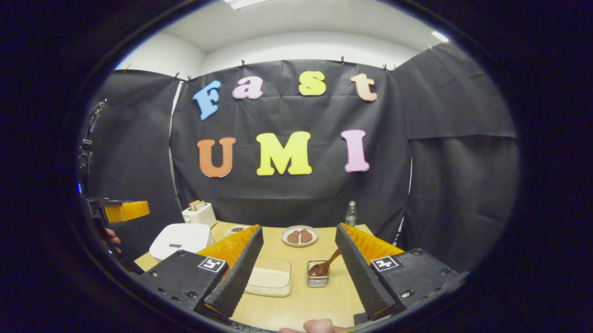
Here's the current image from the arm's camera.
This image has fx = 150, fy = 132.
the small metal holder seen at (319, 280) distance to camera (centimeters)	32.2
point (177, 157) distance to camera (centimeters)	81.6
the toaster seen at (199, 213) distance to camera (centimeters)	66.2
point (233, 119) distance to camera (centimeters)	89.8
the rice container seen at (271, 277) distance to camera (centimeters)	38.9
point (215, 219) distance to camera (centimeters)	82.0
